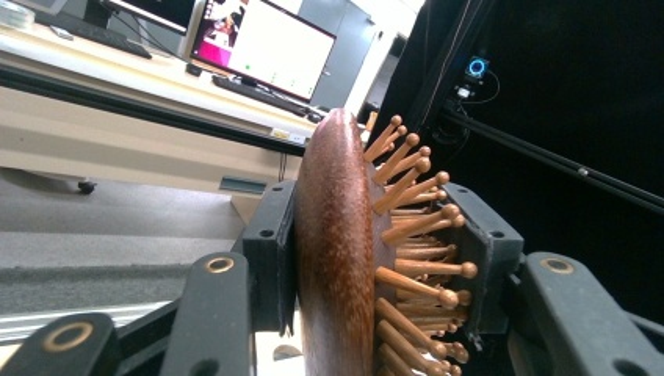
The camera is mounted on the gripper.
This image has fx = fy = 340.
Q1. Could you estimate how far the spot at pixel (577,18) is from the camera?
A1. roughly 3.5 ft

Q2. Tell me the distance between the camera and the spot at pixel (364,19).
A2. roughly 14.9 ft

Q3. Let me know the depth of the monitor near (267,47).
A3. roughly 5.2 ft

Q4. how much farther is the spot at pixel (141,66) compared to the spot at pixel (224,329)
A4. roughly 3.6 ft

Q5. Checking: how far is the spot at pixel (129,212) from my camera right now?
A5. roughly 5.3 ft

